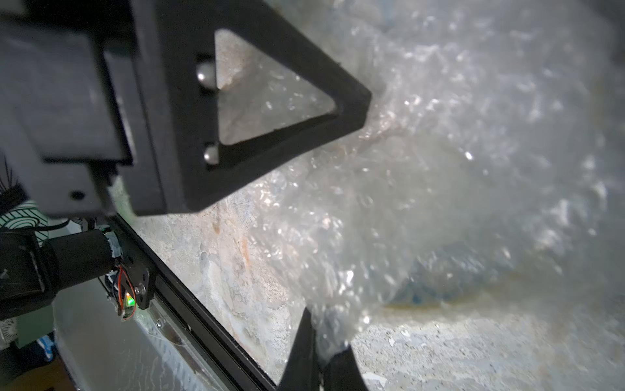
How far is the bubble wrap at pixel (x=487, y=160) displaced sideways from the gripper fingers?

Right 84 mm.

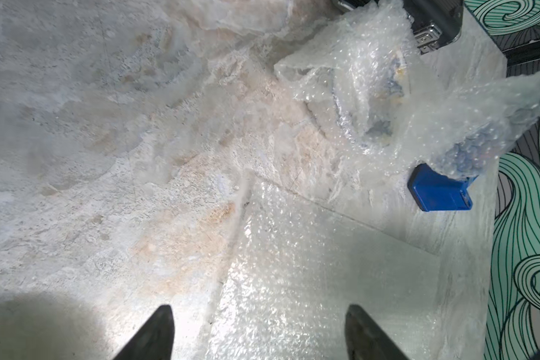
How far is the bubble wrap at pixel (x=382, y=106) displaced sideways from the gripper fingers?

Right 122 mm.

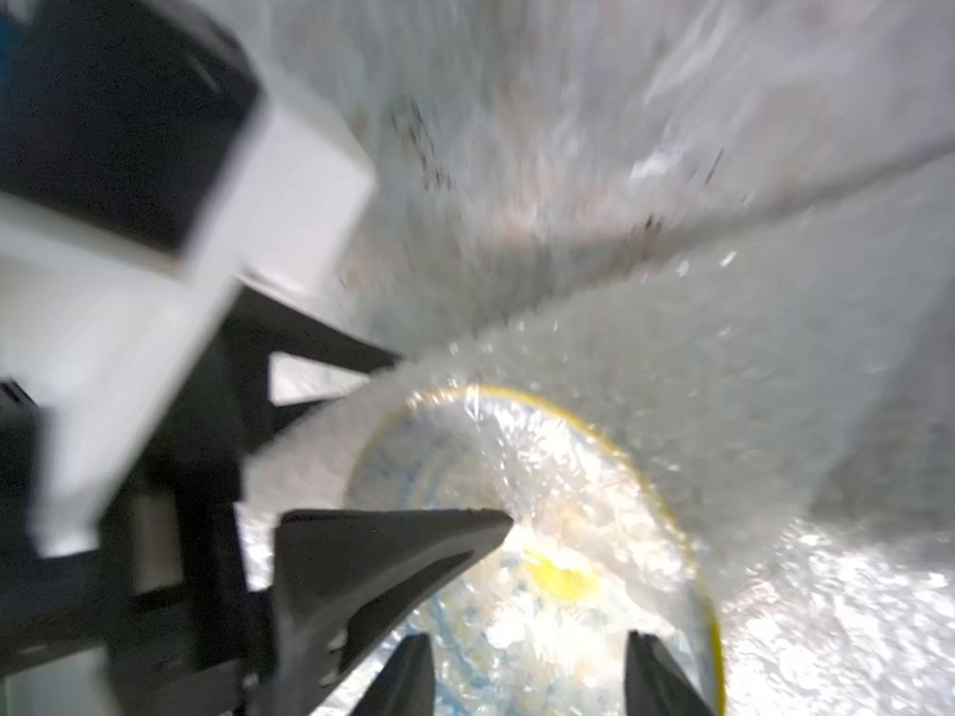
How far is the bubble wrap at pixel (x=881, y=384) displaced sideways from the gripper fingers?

Right 96 mm.

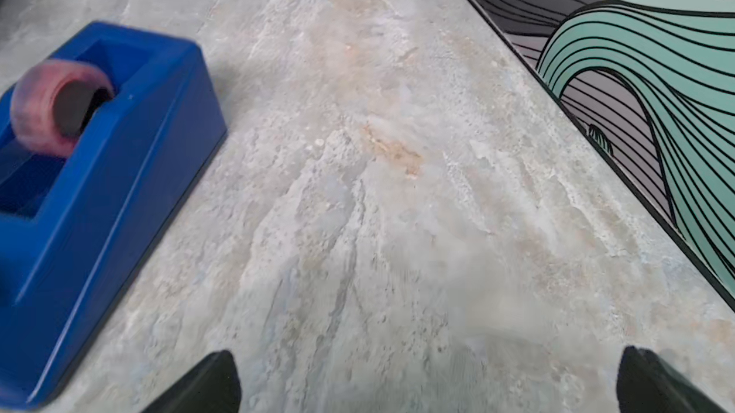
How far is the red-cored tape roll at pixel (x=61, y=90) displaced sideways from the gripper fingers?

Left 156 mm.

